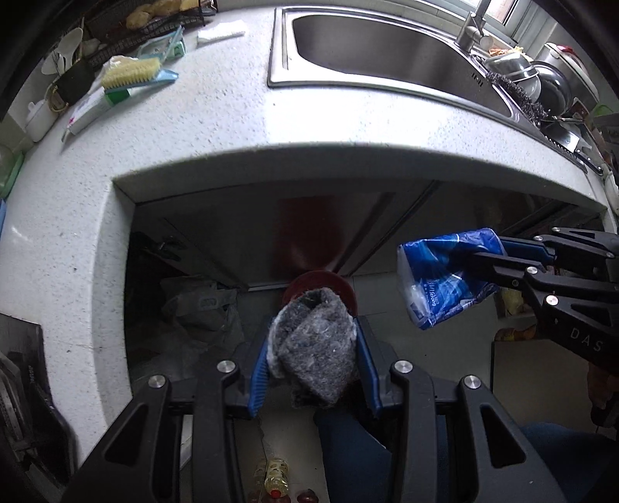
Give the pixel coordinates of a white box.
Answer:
[87,112]

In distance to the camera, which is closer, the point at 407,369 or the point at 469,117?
the point at 407,369

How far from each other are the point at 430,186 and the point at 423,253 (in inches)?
8.12

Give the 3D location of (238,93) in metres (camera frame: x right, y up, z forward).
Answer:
(-0.068, 0.150, 0.168)

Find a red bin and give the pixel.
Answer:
[317,278]

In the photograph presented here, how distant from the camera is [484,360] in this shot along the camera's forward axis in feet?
3.04

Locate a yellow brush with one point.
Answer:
[131,73]

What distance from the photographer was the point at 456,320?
0.96m

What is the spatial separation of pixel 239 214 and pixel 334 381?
0.852 ft

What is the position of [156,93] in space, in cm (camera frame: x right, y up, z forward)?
(-16.6, 17.6, 16.4)

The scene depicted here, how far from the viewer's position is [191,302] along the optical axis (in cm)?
62.9

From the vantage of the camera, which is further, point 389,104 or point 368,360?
point 389,104

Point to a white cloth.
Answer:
[220, 35]

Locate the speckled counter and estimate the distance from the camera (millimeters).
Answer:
(217,115), 160 millimeters

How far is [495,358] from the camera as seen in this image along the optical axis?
33.42 inches

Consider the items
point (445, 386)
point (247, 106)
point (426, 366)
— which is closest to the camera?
point (445, 386)

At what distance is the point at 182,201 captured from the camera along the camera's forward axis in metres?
0.24

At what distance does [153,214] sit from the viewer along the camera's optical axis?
24.9 cm

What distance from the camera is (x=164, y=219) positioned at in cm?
27.0

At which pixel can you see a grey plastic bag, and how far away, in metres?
(201, 305), 0.667 metres

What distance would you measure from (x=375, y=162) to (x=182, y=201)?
217 mm

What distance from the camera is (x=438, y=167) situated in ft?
0.76

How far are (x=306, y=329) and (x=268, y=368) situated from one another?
0.95 inches
